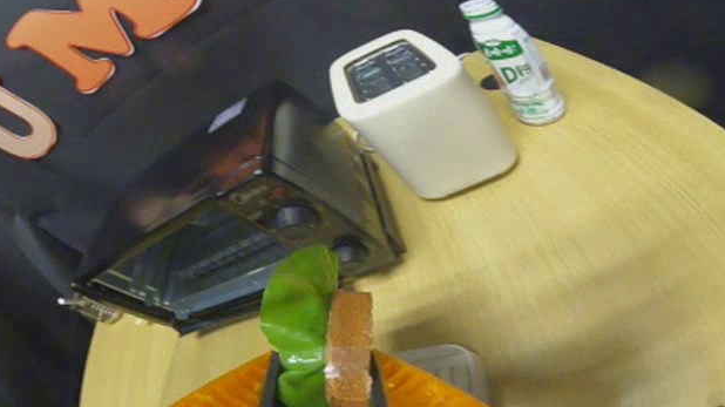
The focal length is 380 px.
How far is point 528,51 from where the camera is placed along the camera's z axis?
0.33 metres

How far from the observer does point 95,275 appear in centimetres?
36.1

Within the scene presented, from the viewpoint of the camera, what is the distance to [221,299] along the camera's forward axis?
1.494 feet

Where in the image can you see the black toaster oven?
(231, 222)

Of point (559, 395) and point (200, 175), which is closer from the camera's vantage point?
point (559, 395)

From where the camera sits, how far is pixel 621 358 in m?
0.20

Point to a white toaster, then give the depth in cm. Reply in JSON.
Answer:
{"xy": [425, 116], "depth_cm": 31.3}

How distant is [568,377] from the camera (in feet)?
0.72

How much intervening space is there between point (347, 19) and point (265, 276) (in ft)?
1.61

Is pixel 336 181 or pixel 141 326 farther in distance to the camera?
pixel 141 326

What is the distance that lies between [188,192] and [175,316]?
284 mm

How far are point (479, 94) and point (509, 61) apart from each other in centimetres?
7.7

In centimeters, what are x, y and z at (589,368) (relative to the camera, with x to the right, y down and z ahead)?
(16.4, 12.8, 21.2)

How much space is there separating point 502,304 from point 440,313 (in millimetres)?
57

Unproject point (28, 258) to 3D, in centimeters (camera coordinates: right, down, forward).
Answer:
(-115.9, 20.3, 95.5)

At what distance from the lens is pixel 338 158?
388 millimetres

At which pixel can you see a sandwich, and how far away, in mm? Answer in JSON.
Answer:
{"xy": [331, 363], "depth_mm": 121}

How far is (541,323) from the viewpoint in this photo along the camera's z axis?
25.7 centimetres

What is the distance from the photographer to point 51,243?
0.99 m

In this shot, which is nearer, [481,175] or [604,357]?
[604,357]
